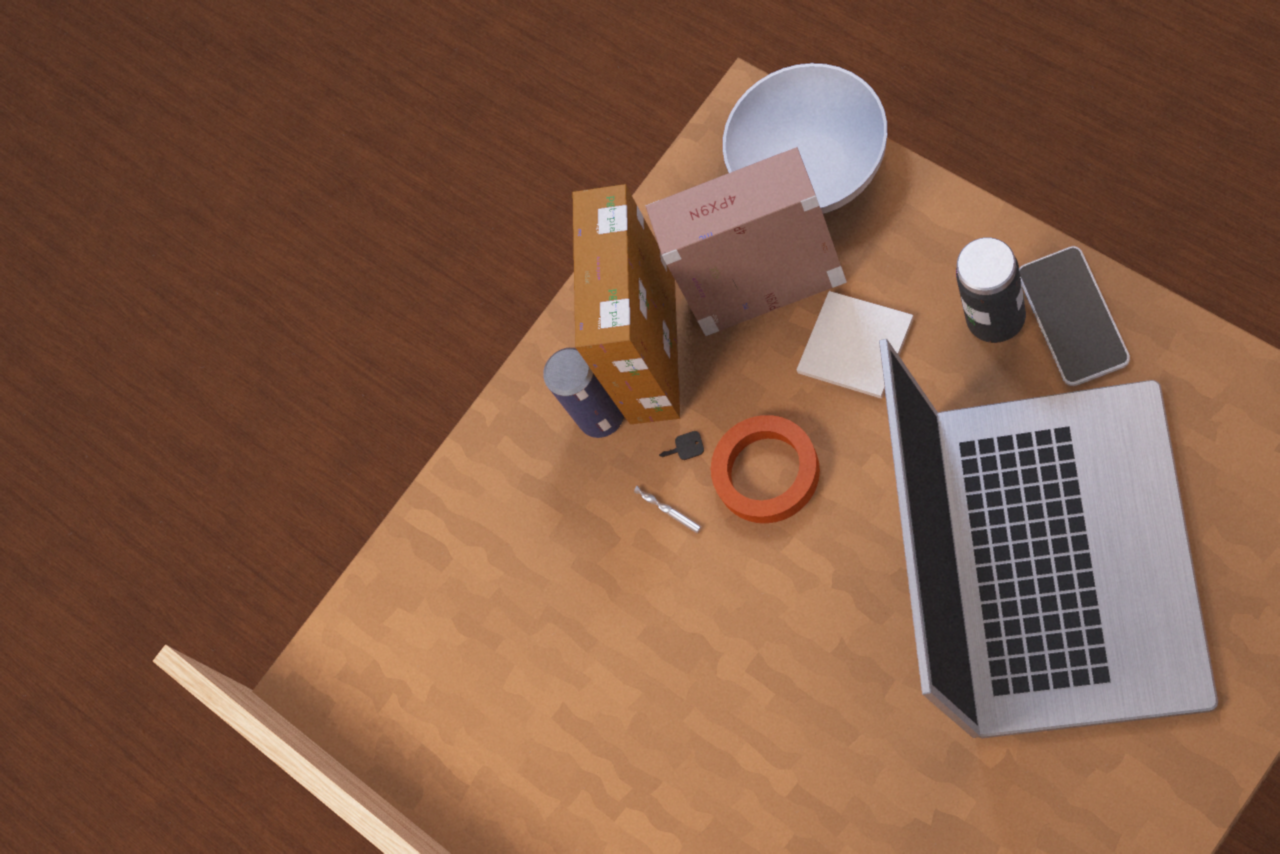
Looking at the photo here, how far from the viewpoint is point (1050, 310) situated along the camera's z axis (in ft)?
6.453

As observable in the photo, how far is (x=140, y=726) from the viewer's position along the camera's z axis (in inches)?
115.32

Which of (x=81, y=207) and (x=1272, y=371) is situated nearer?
(x=1272, y=371)

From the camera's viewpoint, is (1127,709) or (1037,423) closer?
(1127,709)

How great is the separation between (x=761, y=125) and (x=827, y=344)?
0.272m

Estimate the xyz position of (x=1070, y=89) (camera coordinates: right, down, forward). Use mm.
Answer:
(658, -516, 2919)

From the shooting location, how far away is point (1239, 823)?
2491 millimetres

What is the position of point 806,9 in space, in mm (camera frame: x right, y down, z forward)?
(269, -674, 3085)

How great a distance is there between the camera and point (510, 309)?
3.025 metres

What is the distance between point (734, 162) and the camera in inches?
81.83

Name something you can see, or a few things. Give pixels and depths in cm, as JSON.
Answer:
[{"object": "bowl", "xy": [812, 123], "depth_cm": 211.4}, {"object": "key", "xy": [686, 446], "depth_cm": 201.9}]

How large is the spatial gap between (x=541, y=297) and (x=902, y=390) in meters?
1.300

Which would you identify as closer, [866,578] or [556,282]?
[866,578]

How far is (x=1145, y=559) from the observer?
185.0 centimetres

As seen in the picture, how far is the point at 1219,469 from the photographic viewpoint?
1.875 m

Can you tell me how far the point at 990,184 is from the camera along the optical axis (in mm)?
2897

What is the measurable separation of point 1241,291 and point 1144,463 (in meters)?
0.961

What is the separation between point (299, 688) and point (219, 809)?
2.969 feet
